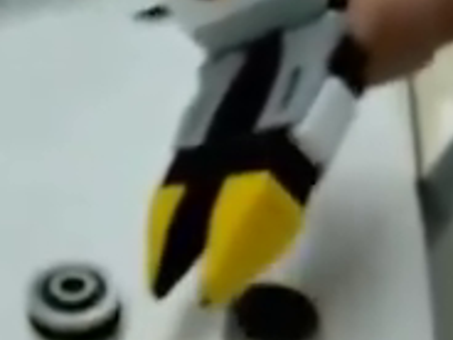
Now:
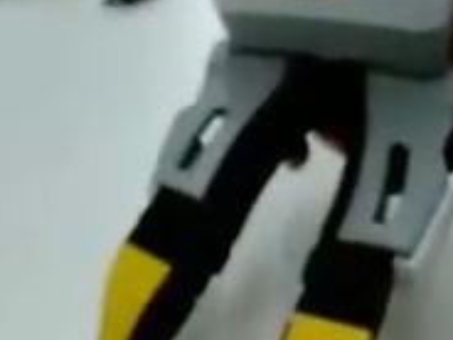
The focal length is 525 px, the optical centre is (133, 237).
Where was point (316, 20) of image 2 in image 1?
[207, 26]
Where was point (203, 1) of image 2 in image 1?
hidden
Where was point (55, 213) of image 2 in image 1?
[69, 163]
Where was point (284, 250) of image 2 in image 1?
hidden
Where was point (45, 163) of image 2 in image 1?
[67, 134]
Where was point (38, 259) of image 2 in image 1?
[52, 189]
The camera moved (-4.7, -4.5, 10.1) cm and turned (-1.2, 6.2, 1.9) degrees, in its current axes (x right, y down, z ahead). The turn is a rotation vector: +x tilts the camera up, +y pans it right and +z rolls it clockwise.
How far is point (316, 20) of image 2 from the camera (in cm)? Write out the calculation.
In image 1: (207, 26)
Lens distortion: too large to triangulate
Estimated depth ≈ 13.9 cm
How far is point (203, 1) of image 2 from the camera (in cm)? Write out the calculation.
In image 1: hidden, so can't triangulate
Estimated depth ≈ 63.7 cm
